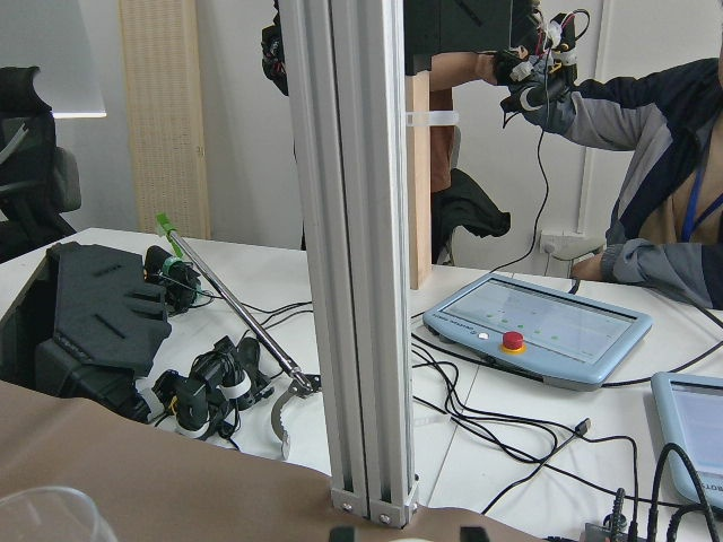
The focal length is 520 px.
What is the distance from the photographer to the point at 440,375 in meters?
0.77

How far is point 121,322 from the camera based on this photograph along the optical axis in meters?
0.72

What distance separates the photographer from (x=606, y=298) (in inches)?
36.97

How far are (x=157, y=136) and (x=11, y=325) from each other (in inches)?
78.75

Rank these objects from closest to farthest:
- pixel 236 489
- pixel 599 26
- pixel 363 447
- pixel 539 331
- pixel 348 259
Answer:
pixel 348 259 → pixel 363 447 → pixel 236 489 → pixel 539 331 → pixel 599 26

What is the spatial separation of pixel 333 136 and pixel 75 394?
0.54 meters

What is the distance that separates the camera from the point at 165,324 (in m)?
0.76

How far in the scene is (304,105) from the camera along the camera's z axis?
0.30m

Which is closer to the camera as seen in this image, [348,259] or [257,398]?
[348,259]

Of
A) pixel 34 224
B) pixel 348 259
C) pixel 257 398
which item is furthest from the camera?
pixel 34 224

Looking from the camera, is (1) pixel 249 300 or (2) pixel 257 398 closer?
(2) pixel 257 398

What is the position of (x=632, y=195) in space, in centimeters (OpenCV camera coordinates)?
(59.4, -16.2, 115.2)

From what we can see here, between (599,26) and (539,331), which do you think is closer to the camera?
(539,331)

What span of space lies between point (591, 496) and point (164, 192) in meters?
2.41

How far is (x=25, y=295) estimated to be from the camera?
74.7 centimetres

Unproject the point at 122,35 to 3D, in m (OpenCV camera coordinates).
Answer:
(-1.108, -1.079, 2.402)

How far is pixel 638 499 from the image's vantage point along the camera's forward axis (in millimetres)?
499

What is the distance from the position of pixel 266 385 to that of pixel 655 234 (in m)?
0.90

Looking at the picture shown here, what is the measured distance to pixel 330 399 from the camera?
386 mm

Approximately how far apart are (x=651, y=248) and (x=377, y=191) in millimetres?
871

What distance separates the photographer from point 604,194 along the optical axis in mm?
2092

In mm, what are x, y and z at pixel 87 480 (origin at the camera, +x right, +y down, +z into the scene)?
(-255, 196, 483)

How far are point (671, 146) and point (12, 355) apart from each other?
1.22 metres
